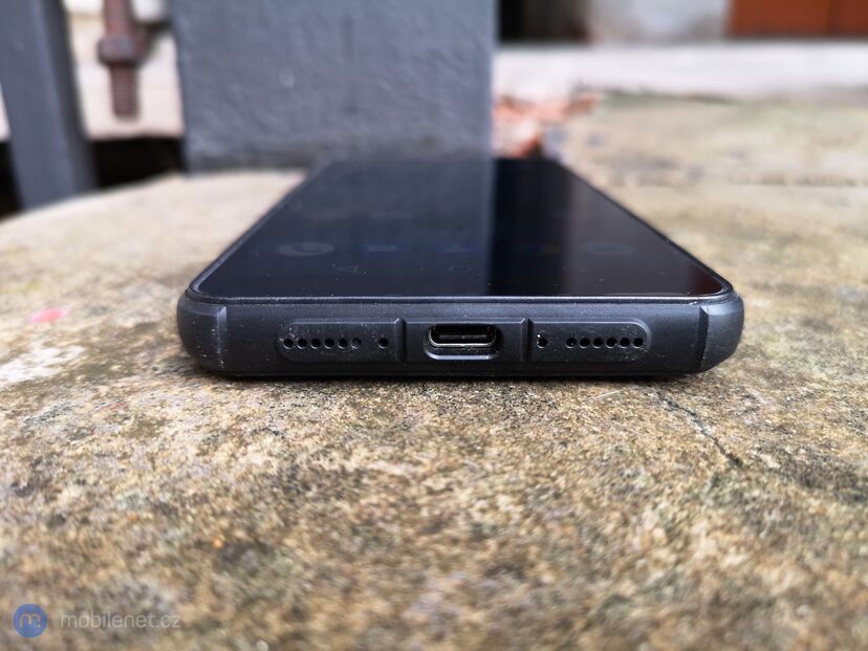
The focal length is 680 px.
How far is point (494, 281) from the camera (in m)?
0.153
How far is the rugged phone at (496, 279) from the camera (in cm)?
15.9
